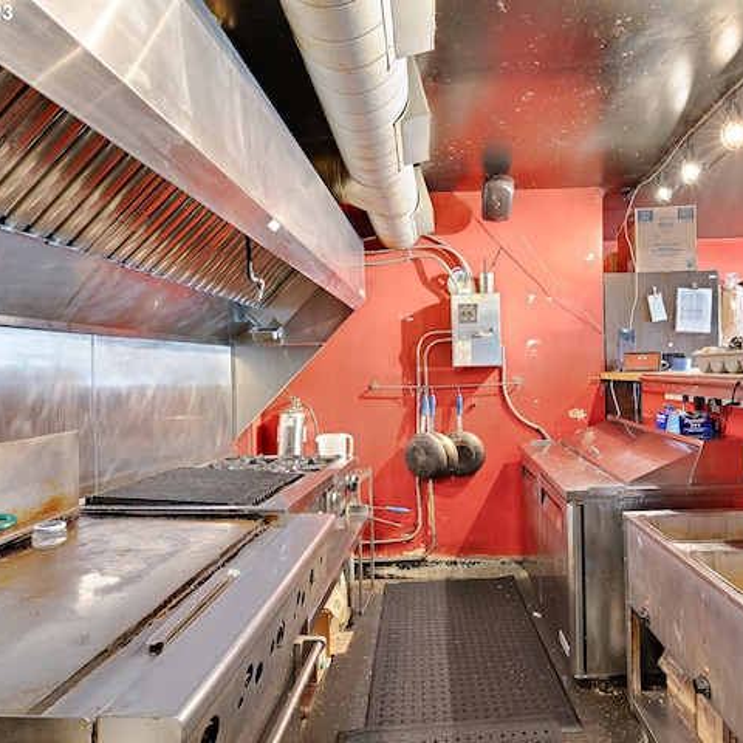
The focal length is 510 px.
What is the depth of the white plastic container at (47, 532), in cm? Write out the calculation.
Edges: (30, 533), (68, 533)
Actual span ≈ 10.3 cm
Span in pixels = 68 − 30 = 38 px
Depth = focal length × actual span / span in pixels = 510 × 10.3 / 38 = 138.2 cm
